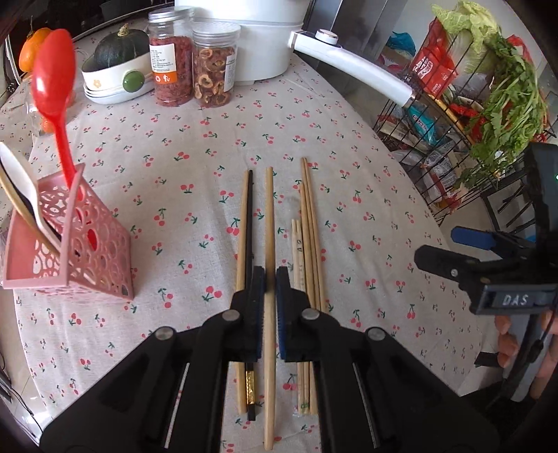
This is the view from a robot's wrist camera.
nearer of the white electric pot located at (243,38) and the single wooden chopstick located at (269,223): The single wooden chopstick
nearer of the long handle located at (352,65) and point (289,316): Point (289,316)
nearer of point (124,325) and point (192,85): Point (124,325)
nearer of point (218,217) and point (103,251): Point (103,251)
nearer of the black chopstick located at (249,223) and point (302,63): The black chopstick located at (249,223)
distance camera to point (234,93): 29.0 cm
